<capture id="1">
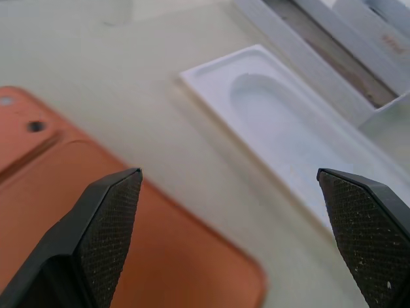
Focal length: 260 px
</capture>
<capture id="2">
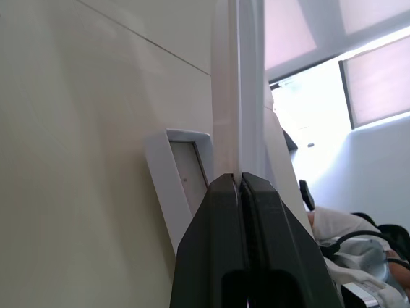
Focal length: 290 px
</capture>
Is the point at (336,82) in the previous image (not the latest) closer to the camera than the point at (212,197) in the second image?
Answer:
no
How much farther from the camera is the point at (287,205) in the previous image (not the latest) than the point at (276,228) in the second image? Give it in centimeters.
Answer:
9.8
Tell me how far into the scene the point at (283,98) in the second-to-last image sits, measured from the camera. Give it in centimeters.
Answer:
21.7
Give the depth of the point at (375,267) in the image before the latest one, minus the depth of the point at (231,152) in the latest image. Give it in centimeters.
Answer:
-2.9
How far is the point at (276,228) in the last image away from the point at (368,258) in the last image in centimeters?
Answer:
29.6
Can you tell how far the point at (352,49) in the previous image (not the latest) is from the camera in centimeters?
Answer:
28.2
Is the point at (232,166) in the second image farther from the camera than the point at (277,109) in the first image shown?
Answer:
no
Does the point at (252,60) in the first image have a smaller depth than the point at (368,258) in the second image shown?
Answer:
yes
